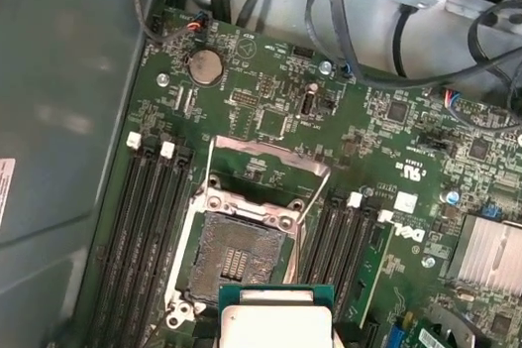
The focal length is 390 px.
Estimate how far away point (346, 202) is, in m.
0.24
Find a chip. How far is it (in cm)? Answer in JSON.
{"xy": [397, 111], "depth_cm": 25.1}
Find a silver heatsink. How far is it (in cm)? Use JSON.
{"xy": [494, 253], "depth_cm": 24.7}
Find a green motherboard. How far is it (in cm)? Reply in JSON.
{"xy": [392, 149], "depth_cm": 25.3}
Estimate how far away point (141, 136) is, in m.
0.23
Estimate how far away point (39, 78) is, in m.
0.15
